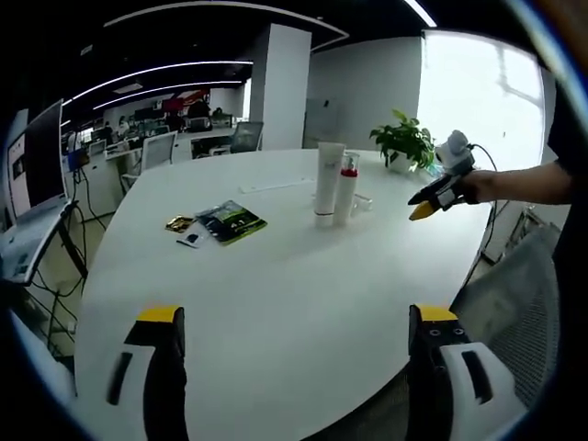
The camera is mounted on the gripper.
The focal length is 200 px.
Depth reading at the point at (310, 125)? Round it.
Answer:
~345 centimetres.
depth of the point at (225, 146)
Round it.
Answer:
~229 centimetres.
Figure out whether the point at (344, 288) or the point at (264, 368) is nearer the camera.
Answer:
The point at (264, 368).
